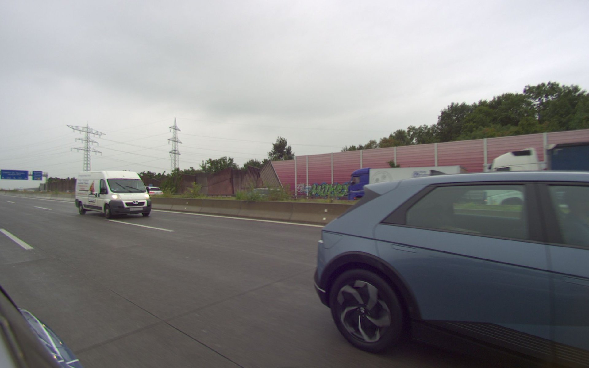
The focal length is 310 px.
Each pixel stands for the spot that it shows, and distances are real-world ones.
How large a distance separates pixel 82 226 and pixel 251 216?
23.3ft

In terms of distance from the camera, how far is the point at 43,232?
35.2 ft

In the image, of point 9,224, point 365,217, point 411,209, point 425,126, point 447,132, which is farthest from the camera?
point 425,126

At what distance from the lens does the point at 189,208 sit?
1873 cm

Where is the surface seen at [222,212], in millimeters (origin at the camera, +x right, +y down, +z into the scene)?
(-3591, 1563, 16402)

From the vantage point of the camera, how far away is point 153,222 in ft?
44.5

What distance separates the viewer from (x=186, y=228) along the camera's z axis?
11361 millimetres

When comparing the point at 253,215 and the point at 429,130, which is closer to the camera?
the point at 253,215

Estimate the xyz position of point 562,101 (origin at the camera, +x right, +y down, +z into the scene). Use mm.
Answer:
(38231, -11177, 42891)

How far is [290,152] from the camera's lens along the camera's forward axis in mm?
56588

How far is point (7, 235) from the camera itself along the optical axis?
33.0 feet

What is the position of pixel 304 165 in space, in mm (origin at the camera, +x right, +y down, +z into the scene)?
(1866, -2205, 40243)

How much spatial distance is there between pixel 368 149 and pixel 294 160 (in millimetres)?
14171

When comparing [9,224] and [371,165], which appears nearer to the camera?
[9,224]

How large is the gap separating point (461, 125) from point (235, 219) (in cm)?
5642

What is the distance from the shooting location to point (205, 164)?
65.0 metres

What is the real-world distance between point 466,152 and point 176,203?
24.5 meters

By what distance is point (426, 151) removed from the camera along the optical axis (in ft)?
97.0

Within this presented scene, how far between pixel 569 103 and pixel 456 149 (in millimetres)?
29198

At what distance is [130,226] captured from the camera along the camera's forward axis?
12072 mm

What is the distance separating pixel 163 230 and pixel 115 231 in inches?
64.0

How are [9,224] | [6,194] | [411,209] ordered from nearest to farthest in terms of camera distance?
[411,209] < [9,224] < [6,194]

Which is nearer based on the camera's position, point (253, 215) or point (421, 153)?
point (253, 215)
